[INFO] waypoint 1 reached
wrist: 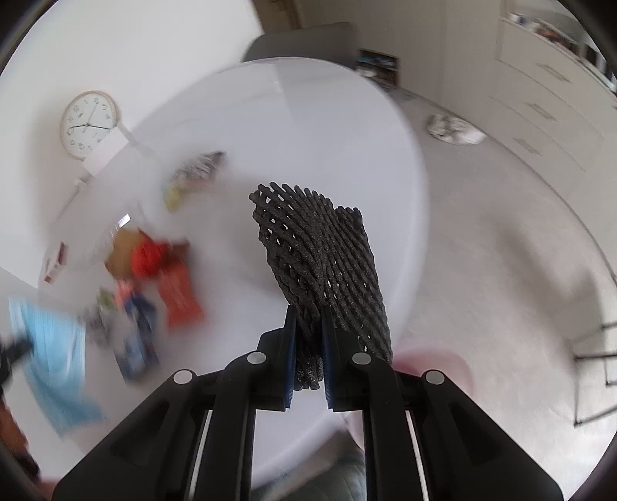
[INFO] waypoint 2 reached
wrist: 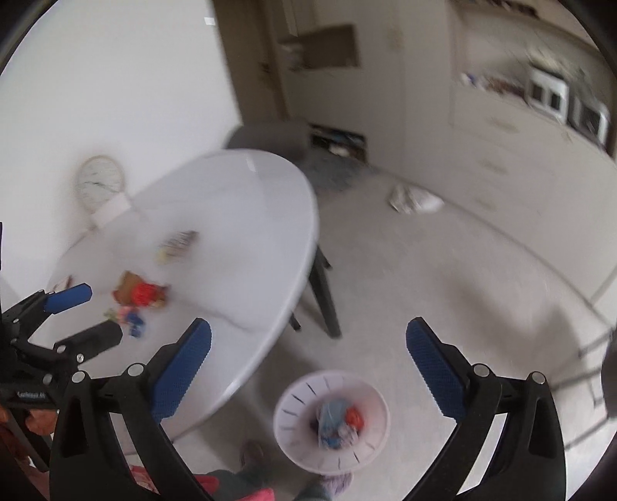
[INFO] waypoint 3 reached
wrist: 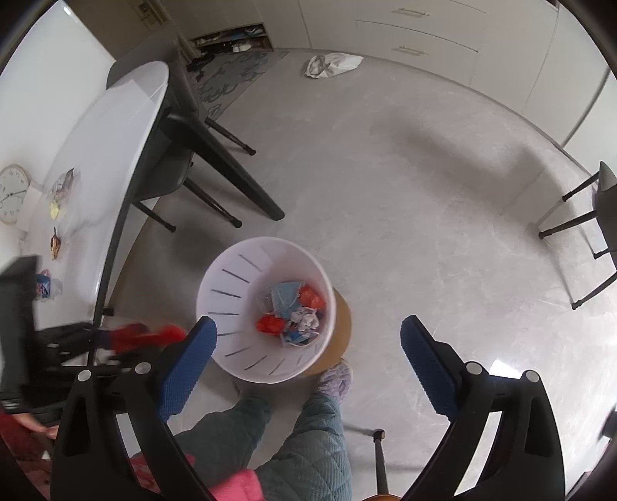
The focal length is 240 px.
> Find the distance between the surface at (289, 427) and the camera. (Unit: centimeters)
Around 75.5 cm
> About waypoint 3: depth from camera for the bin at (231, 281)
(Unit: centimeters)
Around 46.6 cm
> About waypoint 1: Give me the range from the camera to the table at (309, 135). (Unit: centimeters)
Around 34.0 cm
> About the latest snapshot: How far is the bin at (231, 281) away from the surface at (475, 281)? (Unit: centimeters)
Around 84.6 cm
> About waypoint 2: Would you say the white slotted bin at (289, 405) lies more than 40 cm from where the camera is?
Yes
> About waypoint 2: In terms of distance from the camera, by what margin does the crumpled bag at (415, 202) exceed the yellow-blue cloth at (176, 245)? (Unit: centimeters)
Around 104.6 cm
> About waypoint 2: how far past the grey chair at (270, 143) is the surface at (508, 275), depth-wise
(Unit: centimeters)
Around 14.5 cm
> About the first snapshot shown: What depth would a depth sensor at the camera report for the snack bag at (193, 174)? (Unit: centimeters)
Around 31.6 cm
